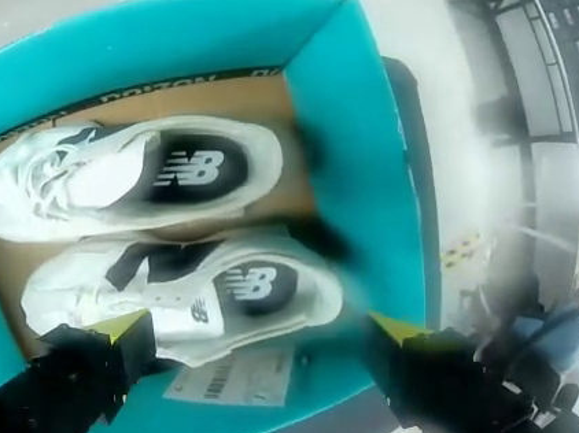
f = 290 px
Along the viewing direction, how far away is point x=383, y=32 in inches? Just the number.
50
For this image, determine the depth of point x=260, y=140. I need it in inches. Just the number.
7
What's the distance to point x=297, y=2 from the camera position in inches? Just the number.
6
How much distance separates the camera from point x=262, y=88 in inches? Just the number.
11
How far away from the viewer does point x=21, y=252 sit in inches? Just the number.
8
